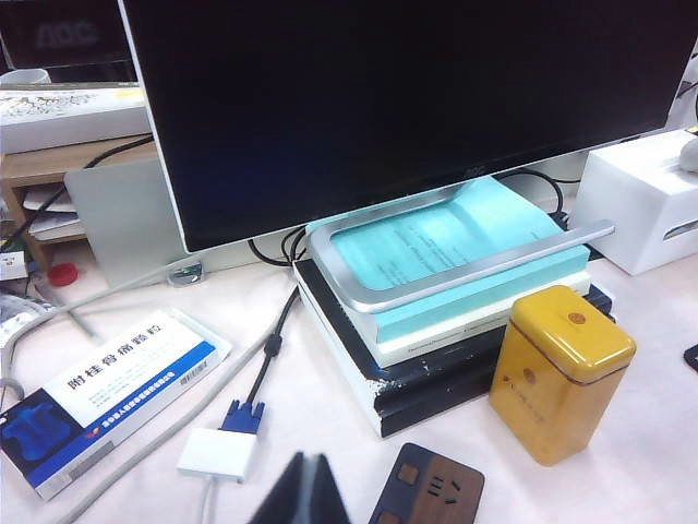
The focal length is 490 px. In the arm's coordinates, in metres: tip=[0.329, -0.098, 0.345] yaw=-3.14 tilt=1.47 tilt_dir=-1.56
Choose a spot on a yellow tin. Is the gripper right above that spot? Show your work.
Yellow tin: pixel (565, 357)
Going straight down, the gripper lands: below the picture
Offset right in the picture ~ 0.148 m
Offset up in the picture ~ 0.205 m
Picture right, in the arm's axes = (cos(yaw), sin(yaw)) = (cos(-3.14), sin(-3.14)) = (-1.000, -0.002)
Picture up, in the arm's axes = (-sin(yaw), cos(yaw)) = (0.002, -1.000)
Move = offset right * picture right + offset up * picture up = 0.148 * (-1.000, -0.002) + 0.205 * (0.002, -1.000) = (-0.148, -0.205) m
Goal = tip + move = (0.329, -0.098) + (-0.148, -0.205) = (0.181, -0.303) m
Distance to move = sqrt((-0.148)**2 + (-0.205)**2) = 0.253 m
Lined up (within 0.02 m)? 0.253 >= 0.02, so no
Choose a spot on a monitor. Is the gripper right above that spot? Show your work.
Monitor: pixel (307, 109)
Going straight down, the gripper lands: below the picture
Offset right in the picture ~ -0.034 m
Offset up in the picture ~ 0.298 m
Picture right, in the arm's axes = (cos(yaw), sin(yaw)) = (cos(-3.14), sin(-3.14)) = (-1.000, -0.002)
Picture up, in the arm's axes = (-sin(yaw), cos(yaw)) = (0.002, -1.000)
Move = offset right * picture right + offset up * picture up = -0.034 * (-1.000, -0.002) + 0.298 * (0.002, -1.000) = (0.035, -0.298) m
Goal = tip + move = (0.329, -0.098) + (0.035, -0.298) = (0.364, -0.396) m
Distance to move = sqrt(0.035**2 + (-0.298)**2) = 0.300 m
Lined up (within 0.02 m)? 0.300 >= 0.02, so no
